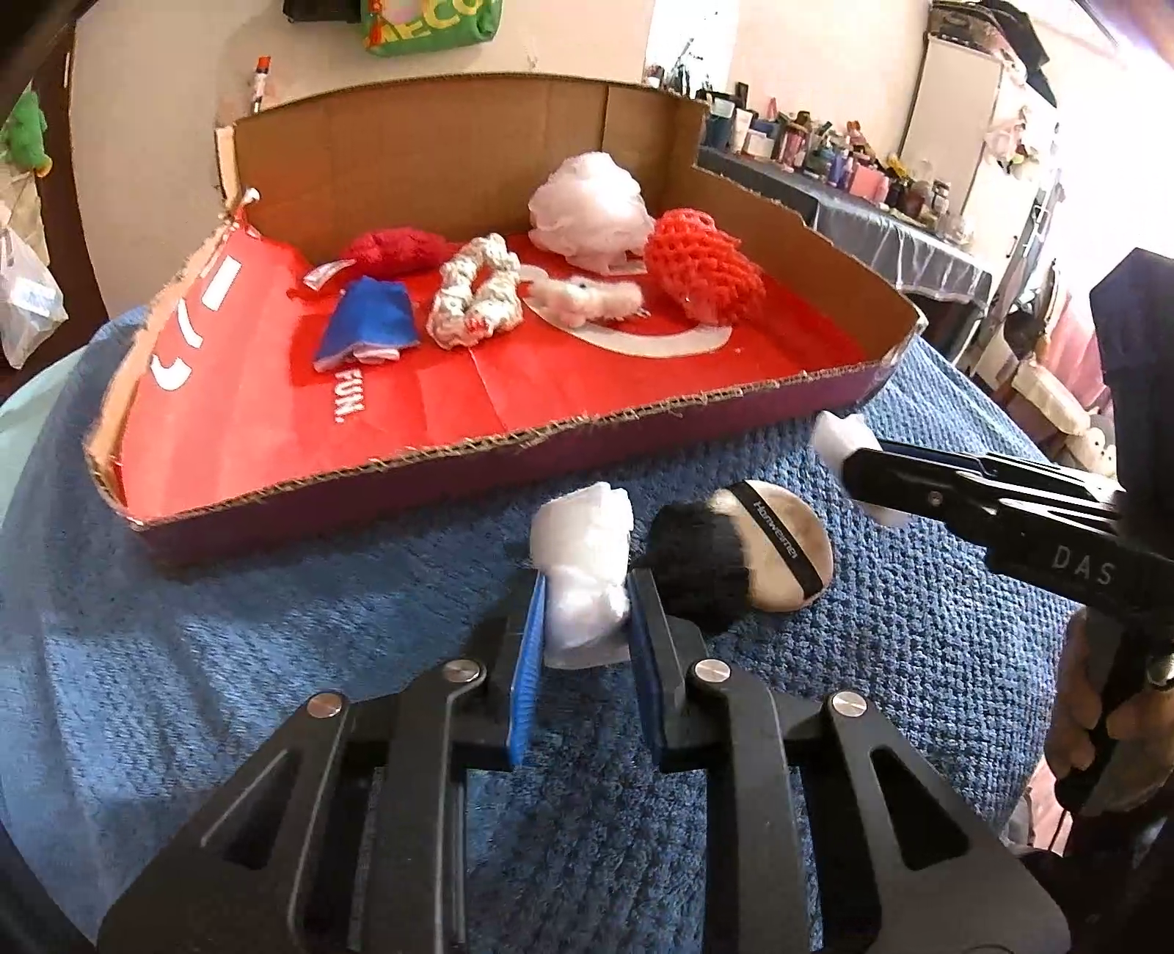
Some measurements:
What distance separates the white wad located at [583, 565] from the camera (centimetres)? I'd estimate 11.7 cm.
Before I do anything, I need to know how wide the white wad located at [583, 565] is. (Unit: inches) Around 0.9 in across.
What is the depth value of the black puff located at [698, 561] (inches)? Around 4.9 in.
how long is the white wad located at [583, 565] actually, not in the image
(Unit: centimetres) I make the white wad located at [583, 565] about 5.0 cm.
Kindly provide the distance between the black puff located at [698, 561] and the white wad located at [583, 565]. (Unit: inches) Roughly 1.3 in.
